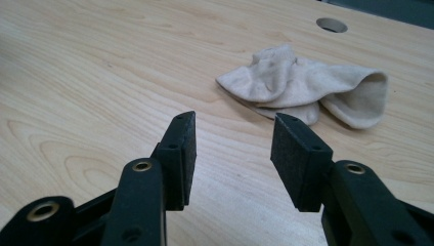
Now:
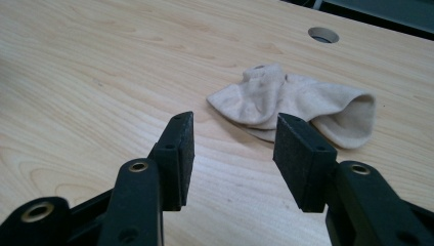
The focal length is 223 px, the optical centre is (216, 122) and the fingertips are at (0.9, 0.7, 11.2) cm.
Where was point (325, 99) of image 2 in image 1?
[336, 79]
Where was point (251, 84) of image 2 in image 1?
[261, 65]
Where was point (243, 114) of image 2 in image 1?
[253, 92]
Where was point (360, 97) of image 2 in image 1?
[372, 76]
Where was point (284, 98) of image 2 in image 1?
[294, 79]
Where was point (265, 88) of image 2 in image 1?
[276, 67]
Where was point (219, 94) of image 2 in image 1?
[229, 75]
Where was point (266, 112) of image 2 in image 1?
[277, 89]
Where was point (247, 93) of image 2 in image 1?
[256, 74]
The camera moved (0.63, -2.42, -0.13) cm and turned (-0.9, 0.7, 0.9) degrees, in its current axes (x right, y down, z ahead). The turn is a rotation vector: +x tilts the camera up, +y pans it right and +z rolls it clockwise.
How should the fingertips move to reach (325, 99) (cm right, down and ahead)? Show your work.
Match in image 1: (336, 79)
Lens distortion: small
Without the rotation = (336, 79) rotated by (0.9, -0.7, -0.9) degrees = (332, 74)
Shift in y = 74 - 99 = -25 px
Pixels from centre = 74 - 122 = -48 px
Depth = (focal length * move down - pixels from centre * move ahead) / shift = (223 * (-2.42) - (-48) * (-0.13)) / (-25) = (-539.66 - 6.24) / (-25) = -545.9 / (-25) = 21.8 cm
Right of the camera = (x - centre x) * depth / focal length = (325 - 216) * 21.8 / 223 = 10.7 cm
Down from the camera = (y - centre y) * depth / focal length = (99 - 122) * 21.8 / 223 = -2.2 cm
From the fingertips = (right, down, depth) - fingertips = (10.7, -2.2, 21.8) - (0.9, 0.7, 11.2) = (9.8, -2.9, 10.6) cm
Is that point where the fingertips would close? no
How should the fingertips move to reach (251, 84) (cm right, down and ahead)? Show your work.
Match in image 1: (261, 65)
Lens distortion: small
Without the rotation = (261, 65) rotated by (0.9, -0.7, -0.9) degrees = (257, 61)
Shift in y = 61 - 84 = -23 px
Pixels from centre = 61 - 122 = -61 px
Depth = (focal length * move down - pixels from centre * move ahead) / shift = (223 * (-2.42) - (-61) * (-0.13)) / (-23) = (-539.66 - 7.93) / (-23) = -547.59 / (-23) = 23.8 cm
Right of the camera = (x - centre x) * depth / focal length = (251 - 216) * 23.8 / 223 = 3.7 cm
Down from the camera = (y - centre y) * depth / focal length = (84 - 122) * 23.8 / 223 = -4.1 cm
From the fingertips = (right, down, depth) - fingertips = (3.7, -4.1, 23.8) - (0.9, 0.7, 11.2) = (2.8, -4.8, 12.6) cm
Is that point where the fingertips would close? no
